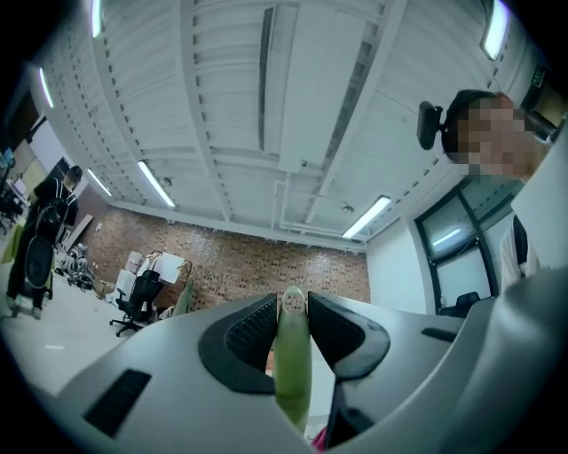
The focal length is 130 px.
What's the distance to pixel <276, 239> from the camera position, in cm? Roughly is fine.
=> 295 cm
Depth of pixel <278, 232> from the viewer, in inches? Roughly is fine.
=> 118 in
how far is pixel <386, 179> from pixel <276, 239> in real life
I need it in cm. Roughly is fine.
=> 239 cm
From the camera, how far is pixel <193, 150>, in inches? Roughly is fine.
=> 66 in
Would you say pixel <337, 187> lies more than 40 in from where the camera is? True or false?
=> true
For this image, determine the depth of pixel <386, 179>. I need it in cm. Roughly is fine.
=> 177 cm
